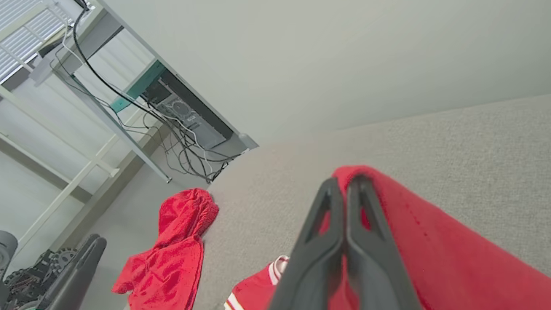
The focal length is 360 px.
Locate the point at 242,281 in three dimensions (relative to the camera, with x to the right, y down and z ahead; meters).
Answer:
(-0.038, 0.150, 0.439)

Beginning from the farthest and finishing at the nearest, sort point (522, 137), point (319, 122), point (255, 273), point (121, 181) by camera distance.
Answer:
point (121, 181), point (319, 122), point (255, 273), point (522, 137)

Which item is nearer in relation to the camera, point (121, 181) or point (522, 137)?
point (522, 137)

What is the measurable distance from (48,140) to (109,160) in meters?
0.38

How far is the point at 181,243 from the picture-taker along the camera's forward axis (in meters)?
0.59

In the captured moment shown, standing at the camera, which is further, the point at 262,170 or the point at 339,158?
the point at 262,170

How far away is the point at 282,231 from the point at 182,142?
65.30 inches

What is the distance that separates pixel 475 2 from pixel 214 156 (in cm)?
165.4

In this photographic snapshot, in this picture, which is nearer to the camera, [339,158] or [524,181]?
[524,181]

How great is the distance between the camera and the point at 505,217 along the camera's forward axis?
26.9 centimetres

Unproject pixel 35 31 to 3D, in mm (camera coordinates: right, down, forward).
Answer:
(-1526, -794, 2567)

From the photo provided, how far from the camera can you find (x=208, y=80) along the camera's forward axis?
1.08 meters

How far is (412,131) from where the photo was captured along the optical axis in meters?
0.44

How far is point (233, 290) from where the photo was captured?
0.44 m

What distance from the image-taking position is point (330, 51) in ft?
2.53

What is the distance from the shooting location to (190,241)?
585 millimetres

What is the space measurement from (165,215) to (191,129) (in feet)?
4.20

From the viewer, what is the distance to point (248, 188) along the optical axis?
0.63 m

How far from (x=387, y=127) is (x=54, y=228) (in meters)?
2.77

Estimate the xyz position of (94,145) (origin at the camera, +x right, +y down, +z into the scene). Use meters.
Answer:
(-1.241, -0.063, 2.753)

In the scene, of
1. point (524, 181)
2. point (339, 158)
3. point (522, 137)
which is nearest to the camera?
point (524, 181)

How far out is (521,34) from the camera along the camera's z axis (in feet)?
1.73

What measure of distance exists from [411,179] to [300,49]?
520 millimetres
